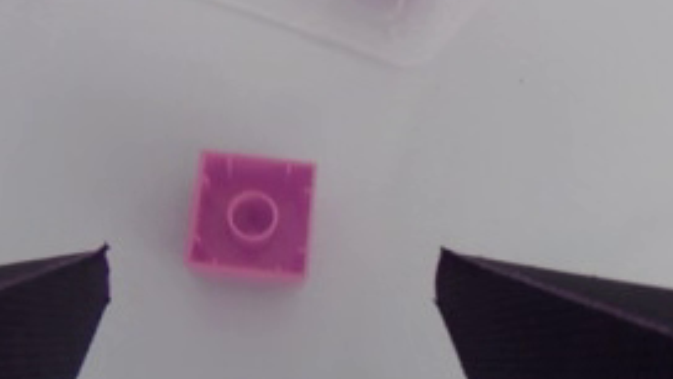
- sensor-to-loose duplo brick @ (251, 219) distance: 15 cm
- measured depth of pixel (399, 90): 19 cm
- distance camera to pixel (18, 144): 16 cm
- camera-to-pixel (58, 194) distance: 16 cm
